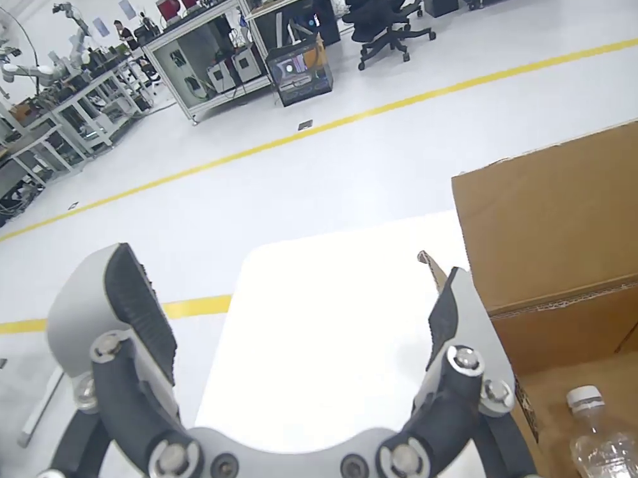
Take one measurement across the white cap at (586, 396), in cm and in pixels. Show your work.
Real span: about 3.1 cm
Endpoints: (566, 400), (600, 394)
Span in pixels = sqrt((600 - 566)^2 + (400 - 394)^2) = 35 px
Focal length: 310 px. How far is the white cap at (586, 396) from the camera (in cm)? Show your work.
Distance from the camera = focal length * real span / span in pixels = 310 * 3.1 / 35 = 27.5 cm
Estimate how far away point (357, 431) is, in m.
0.382
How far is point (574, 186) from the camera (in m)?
0.218
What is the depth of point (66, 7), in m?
3.777
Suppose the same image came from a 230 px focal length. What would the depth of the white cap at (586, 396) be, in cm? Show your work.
Distance from the camera = focal length * real span / span in pixels = 230 * 3.1 / 35 = 20.4 cm
